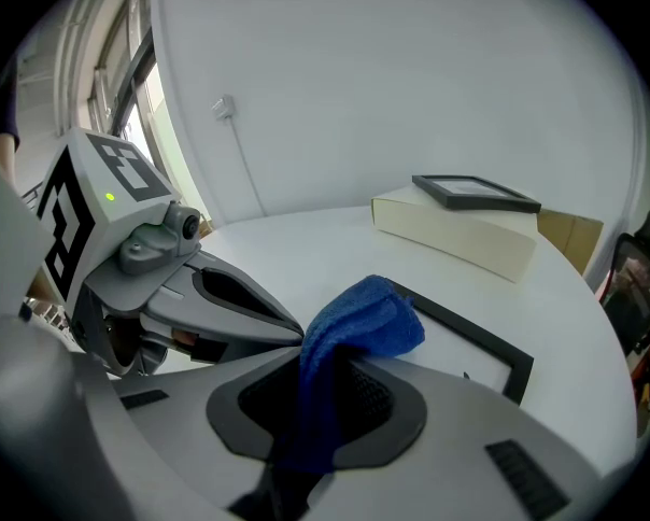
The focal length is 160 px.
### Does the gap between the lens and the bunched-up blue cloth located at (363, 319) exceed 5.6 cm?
yes

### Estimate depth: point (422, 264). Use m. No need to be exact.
0.19

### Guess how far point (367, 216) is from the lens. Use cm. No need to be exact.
37

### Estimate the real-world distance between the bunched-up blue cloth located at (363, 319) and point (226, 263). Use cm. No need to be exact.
12

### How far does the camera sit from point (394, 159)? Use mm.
430

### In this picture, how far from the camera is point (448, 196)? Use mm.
157

